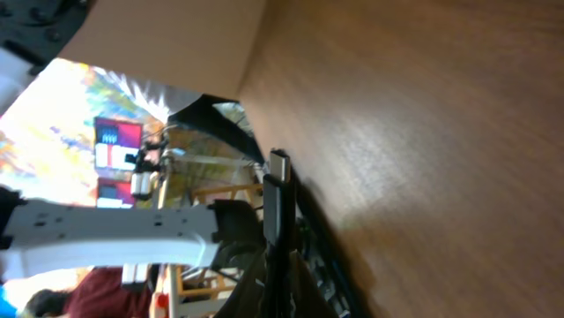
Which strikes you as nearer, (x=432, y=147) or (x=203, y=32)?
(x=432, y=147)

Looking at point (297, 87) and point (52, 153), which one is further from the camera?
point (52, 153)

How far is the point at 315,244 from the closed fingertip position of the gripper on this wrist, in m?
0.33

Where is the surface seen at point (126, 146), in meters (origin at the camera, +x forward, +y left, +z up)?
(2.124, 1.142, 0.091)

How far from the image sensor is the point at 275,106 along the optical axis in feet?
2.04

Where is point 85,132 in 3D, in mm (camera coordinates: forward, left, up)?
(2204, 1511, 204)

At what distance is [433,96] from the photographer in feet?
0.96

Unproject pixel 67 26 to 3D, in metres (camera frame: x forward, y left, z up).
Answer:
(0.154, 0.115, 0.071)

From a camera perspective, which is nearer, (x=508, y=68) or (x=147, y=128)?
(x=508, y=68)

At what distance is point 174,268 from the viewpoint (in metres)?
1.41

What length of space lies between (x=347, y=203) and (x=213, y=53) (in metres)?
0.56

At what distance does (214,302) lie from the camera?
5.239 feet

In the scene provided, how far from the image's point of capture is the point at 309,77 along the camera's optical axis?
1.664ft

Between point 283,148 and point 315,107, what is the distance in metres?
0.12

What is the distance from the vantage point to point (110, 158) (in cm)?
215.5

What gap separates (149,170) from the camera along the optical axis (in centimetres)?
205.0

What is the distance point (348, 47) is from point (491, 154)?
25.3cm

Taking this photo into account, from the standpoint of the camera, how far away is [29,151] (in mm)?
2167

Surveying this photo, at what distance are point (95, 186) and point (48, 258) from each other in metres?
2.57

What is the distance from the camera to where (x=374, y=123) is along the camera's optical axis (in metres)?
0.36

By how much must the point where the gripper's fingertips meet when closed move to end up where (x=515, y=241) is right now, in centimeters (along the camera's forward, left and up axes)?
(12.5, -18.3, -2.9)

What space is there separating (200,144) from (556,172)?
7.429 ft

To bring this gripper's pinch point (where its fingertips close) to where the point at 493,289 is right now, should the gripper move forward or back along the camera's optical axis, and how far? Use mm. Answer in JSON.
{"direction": "forward", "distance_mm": 135}

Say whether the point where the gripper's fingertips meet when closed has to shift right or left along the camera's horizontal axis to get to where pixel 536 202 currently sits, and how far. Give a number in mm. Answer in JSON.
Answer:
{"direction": "right", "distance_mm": 191}

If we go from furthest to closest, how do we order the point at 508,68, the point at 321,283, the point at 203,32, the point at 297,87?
1. the point at 203,32
2. the point at 297,87
3. the point at 321,283
4. the point at 508,68

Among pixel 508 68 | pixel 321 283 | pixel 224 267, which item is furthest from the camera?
pixel 321 283

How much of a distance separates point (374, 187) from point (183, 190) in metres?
2.20
